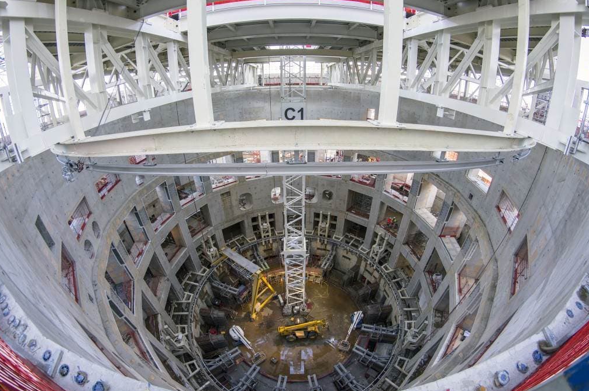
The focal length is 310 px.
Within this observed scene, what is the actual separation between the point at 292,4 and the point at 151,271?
13516 millimetres

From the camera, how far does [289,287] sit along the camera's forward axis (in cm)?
1703

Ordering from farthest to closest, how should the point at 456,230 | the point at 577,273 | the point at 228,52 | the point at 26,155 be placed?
the point at 228,52, the point at 456,230, the point at 26,155, the point at 577,273

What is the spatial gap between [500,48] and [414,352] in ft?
46.3

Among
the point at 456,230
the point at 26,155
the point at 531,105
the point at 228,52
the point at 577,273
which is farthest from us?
the point at 228,52

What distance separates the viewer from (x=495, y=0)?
7.08m

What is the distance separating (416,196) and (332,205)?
636 cm

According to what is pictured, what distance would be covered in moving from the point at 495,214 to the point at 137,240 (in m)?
14.8

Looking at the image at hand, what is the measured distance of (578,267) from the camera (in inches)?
183

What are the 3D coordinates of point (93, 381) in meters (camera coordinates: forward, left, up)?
(3.88, 2.52, -2.34)

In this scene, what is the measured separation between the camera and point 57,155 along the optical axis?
6742mm

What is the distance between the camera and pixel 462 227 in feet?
47.4

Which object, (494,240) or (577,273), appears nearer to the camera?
(577,273)

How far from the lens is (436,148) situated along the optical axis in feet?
19.5

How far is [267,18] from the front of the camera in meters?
9.64

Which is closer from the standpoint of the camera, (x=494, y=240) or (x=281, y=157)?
(x=494, y=240)

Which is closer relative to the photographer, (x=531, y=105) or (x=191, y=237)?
(x=531, y=105)

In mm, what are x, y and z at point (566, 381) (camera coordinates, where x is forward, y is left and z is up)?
(2064, -1813, -1238)

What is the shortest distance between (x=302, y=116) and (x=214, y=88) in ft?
27.7

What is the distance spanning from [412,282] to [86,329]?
14.7 meters

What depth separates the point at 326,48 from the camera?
737 inches

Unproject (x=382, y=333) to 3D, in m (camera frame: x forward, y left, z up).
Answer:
(15.42, -4.40, -6.89)

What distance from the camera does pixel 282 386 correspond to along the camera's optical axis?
13641 mm
